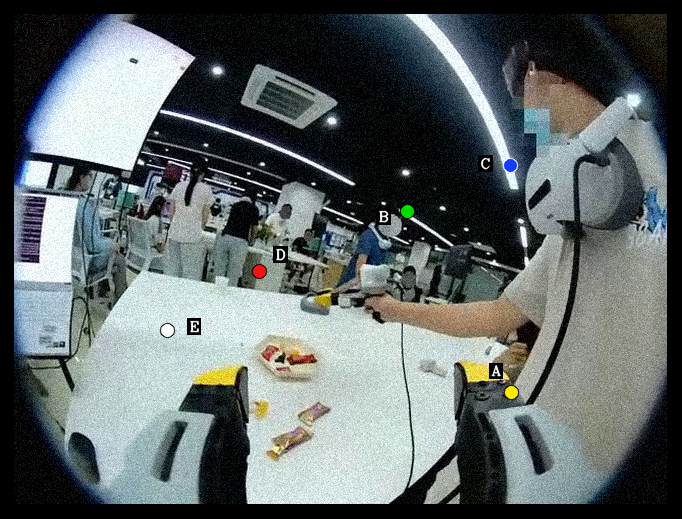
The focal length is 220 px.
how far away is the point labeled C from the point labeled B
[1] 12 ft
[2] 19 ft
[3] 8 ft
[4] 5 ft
1

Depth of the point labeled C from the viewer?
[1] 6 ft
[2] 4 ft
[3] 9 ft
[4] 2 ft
1

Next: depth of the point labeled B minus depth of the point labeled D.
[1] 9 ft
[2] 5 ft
1

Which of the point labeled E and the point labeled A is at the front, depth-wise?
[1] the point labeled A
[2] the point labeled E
1

